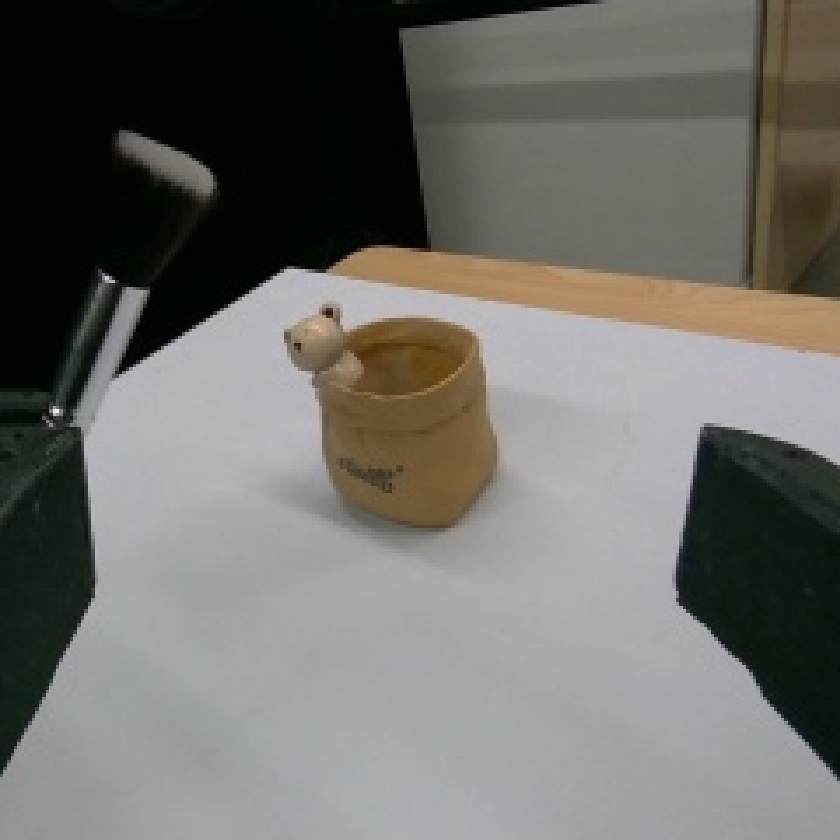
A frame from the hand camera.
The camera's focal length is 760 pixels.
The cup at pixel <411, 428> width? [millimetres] 77 millimetres
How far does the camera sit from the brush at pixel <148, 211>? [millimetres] 171 millimetres
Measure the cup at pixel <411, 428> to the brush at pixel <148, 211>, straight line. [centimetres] 18.0 centimetres
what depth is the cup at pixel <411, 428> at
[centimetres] 32.5 centimetres
